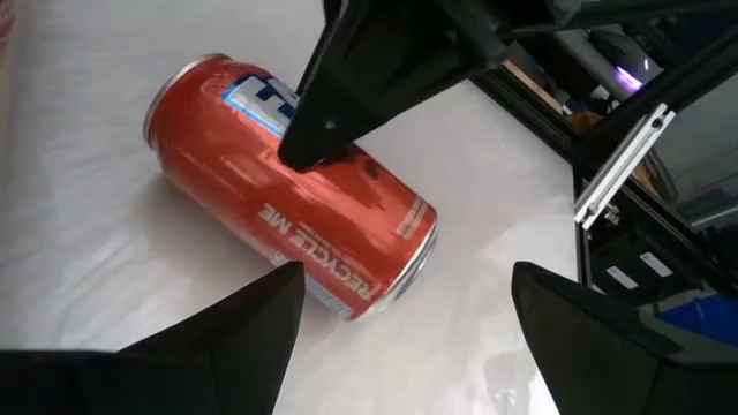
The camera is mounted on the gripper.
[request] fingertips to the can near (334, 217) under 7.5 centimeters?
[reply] Yes.
